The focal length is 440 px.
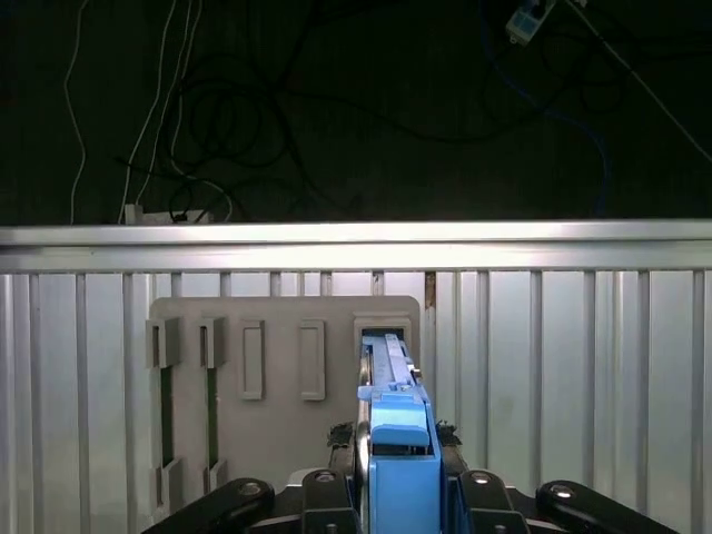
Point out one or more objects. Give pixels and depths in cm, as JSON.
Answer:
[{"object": "disk", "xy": [389, 373], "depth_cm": 18.8}, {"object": "grey holder plate", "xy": [279, 445], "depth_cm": 33.6}]

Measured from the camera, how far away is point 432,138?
115.3 centimetres

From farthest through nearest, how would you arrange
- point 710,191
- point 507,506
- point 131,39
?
point 131,39
point 710,191
point 507,506

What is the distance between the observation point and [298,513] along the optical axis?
10.2cm

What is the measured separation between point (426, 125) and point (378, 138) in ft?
0.43

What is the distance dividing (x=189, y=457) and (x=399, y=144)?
38.65 inches

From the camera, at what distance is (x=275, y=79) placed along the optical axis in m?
1.18

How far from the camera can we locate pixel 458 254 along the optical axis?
335 mm

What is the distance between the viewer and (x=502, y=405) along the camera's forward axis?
33.5 cm

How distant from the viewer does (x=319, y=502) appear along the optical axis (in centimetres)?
10.0

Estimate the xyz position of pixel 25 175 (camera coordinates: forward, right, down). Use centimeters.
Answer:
(123.6, -94.0, -27.7)

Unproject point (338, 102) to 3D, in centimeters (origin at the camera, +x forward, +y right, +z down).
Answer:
(116.5, -4.5, -45.0)

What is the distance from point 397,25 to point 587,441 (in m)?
1.13

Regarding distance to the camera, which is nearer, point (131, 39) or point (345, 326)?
point (345, 326)

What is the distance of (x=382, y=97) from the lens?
3.799 feet

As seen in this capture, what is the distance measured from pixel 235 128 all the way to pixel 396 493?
1.20 metres

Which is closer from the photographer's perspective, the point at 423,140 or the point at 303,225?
the point at 303,225

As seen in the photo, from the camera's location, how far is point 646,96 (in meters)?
1.13
